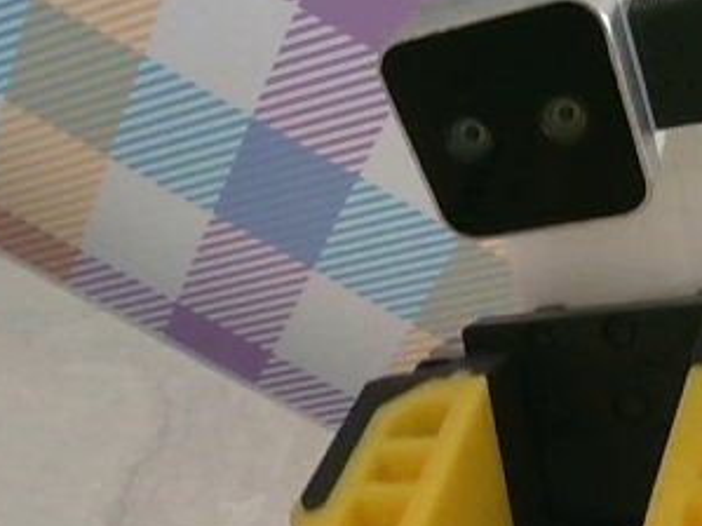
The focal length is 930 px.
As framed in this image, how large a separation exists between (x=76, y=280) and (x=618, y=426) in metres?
0.688

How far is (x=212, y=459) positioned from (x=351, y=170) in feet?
0.757

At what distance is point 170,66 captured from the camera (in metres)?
0.706

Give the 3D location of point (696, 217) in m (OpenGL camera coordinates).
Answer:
(0.064, 0.009, -0.166)

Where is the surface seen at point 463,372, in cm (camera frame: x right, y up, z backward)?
(2.1, -2.0, -16.8)

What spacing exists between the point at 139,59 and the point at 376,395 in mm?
585

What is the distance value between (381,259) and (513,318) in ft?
1.758

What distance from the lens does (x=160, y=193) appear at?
0.750 m

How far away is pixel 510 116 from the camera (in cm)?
16.4

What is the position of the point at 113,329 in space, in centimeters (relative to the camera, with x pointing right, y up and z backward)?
(-17.1, -5.1, -70.4)

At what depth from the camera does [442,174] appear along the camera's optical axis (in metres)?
0.175

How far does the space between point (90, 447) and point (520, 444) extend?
477mm

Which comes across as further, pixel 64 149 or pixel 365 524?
pixel 64 149

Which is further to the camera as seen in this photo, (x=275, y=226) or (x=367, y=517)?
(x=275, y=226)

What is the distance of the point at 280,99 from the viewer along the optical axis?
0.692m

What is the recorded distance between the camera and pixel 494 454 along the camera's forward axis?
161 millimetres

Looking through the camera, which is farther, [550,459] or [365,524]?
[550,459]

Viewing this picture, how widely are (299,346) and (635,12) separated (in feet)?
2.082

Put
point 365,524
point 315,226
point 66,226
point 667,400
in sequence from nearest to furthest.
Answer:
point 365,524
point 667,400
point 315,226
point 66,226

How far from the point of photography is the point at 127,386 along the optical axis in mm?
659

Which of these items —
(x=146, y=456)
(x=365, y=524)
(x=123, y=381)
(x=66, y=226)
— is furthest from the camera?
(x=66, y=226)

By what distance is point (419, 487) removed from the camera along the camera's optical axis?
0.143m

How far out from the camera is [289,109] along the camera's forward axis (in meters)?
0.692
